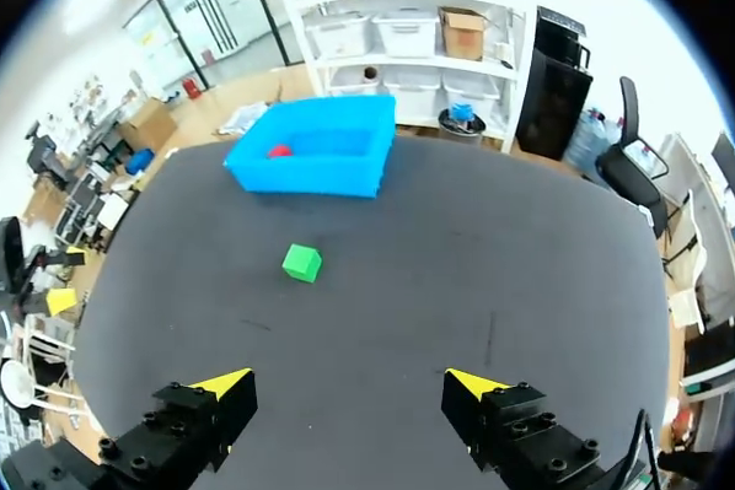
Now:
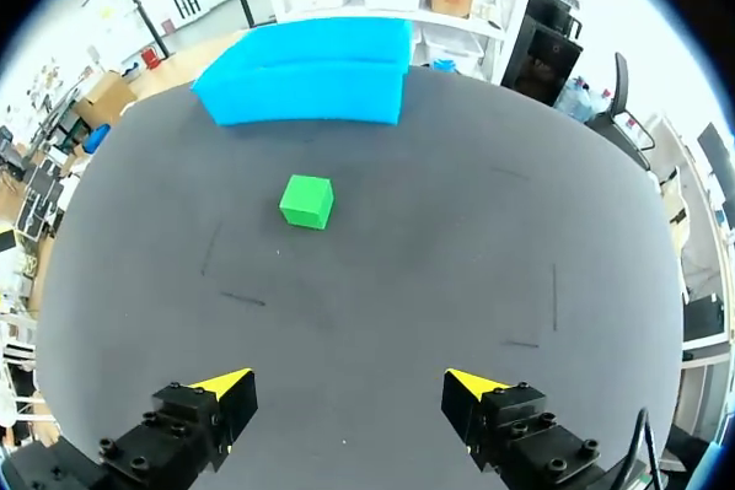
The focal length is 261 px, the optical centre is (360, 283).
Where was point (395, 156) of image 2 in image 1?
[369, 228]
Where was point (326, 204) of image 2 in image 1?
[313, 267]
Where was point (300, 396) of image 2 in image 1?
[284, 393]
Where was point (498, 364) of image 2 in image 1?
[426, 388]
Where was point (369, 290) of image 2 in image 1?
[336, 327]
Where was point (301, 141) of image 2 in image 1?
[304, 213]
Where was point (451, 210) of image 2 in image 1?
[404, 271]
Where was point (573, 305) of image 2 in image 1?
[508, 347]
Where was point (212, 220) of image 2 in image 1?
[238, 268]
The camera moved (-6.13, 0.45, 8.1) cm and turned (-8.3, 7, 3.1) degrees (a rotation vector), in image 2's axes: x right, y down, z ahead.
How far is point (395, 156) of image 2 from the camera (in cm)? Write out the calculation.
In image 1: (369, 228)
Lens distortion: too large to triangulate
Depth by eye ≈ 21.0 cm
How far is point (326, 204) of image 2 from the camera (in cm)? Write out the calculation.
In image 1: (313, 267)
Lens distortion: small
With the camera's turn undone = (313, 267) rotated by (8.3, -7, -3.1) degrees = (276, 231)
Parallax in x = 276 − 326 = -50 px
Pixels from centre = 276 − 360 = -84 px
Depth = (focal length × move right − pixels from centre × move ahead) / parallax = (261 × (-6.13) − (-84) × 8.1) / (-50) = (-1599.93 − (-680.4)) / (-50) = -919.53 / (-50) = 18.4 cm
